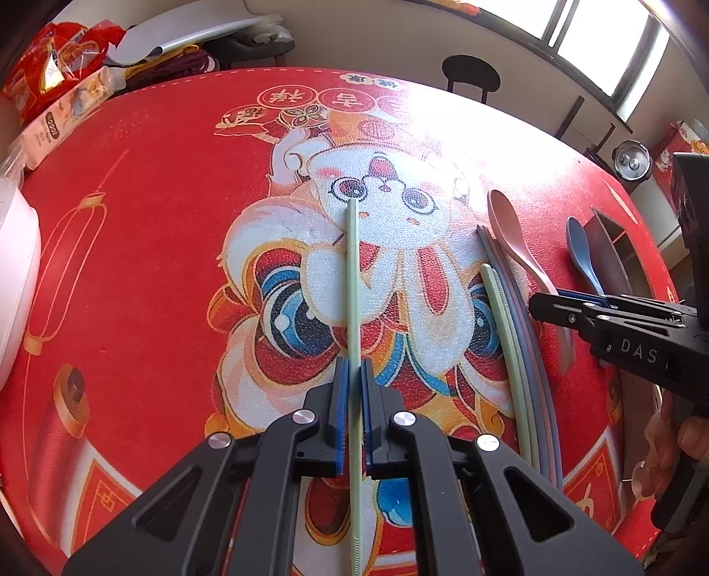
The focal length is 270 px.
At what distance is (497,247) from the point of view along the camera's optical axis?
0.185 metres

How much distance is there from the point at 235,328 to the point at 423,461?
11.0 centimetres

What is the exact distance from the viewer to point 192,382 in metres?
0.116

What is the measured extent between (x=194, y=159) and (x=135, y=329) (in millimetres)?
154

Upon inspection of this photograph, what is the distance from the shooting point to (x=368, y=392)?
97mm

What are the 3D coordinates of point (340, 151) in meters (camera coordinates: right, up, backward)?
(-0.010, 0.123, -0.212)

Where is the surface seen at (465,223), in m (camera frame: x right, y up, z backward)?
(0.088, 0.056, -0.195)

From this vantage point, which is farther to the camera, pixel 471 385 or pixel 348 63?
pixel 348 63

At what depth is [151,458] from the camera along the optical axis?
0.303 ft

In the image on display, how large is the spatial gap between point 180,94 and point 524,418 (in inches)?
20.71

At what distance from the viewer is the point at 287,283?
0.489 ft

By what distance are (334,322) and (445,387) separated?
0.069 metres

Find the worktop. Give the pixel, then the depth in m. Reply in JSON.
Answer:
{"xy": [155, 248], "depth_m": 0.146}

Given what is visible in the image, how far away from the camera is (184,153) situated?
0.191 metres

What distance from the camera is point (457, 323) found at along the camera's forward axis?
0.153 m

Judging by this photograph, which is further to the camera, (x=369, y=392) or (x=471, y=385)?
(x=471, y=385)

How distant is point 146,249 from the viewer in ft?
0.474

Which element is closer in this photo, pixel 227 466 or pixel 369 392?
pixel 227 466
